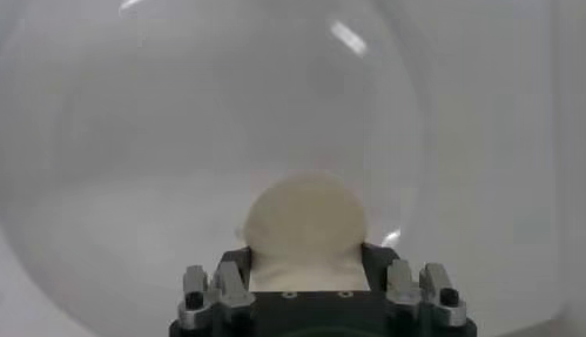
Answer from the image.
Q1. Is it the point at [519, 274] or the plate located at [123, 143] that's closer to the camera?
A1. the plate located at [123, 143]

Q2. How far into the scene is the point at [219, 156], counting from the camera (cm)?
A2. 29.7 cm

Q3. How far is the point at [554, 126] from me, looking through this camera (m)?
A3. 0.393 m

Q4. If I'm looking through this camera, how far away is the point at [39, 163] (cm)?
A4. 26.2 cm

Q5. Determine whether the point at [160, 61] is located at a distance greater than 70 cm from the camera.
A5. no

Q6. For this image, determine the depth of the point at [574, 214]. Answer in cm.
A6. 39.4 cm

